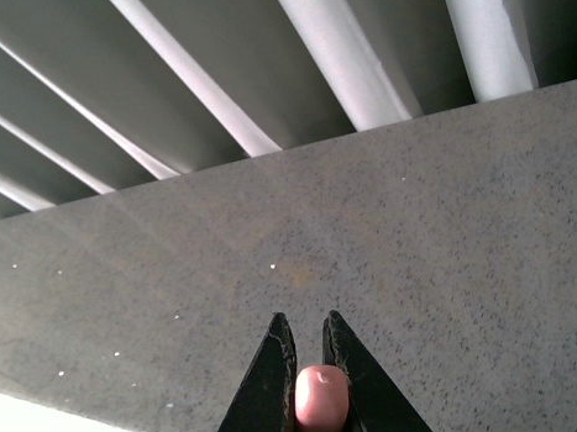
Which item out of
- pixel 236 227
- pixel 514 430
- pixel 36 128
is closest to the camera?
pixel 514 430

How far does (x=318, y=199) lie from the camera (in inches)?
20.05

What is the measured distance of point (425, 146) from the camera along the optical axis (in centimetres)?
48.2

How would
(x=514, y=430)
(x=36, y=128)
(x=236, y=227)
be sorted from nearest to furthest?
1. (x=514, y=430)
2. (x=236, y=227)
3. (x=36, y=128)

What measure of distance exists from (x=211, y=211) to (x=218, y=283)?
100 mm

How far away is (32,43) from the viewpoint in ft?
1.521

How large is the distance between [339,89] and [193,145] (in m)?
0.215

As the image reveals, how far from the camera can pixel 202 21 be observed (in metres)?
0.451

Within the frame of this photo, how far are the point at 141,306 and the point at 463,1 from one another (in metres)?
0.436

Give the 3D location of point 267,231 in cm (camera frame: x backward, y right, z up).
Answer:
(-51.9, -2.2, -1.6)

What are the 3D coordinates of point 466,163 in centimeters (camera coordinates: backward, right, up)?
(-45.0, 16.0, 4.7)

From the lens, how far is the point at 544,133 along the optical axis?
0.430 metres

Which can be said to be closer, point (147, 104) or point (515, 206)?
point (515, 206)

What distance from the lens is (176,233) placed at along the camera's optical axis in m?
0.585

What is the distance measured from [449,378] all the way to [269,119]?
0.324m

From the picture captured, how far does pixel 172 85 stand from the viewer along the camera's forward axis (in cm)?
55.0

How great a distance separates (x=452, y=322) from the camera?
380 millimetres

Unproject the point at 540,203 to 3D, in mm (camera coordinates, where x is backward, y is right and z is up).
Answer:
(-399, 201, 10)

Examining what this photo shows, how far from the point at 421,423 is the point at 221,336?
0.422 metres

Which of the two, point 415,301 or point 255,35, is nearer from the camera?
point 415,301

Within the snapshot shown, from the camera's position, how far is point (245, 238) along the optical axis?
527 millimetres

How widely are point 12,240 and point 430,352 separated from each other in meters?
0.663

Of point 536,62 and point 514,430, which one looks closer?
point 514,430
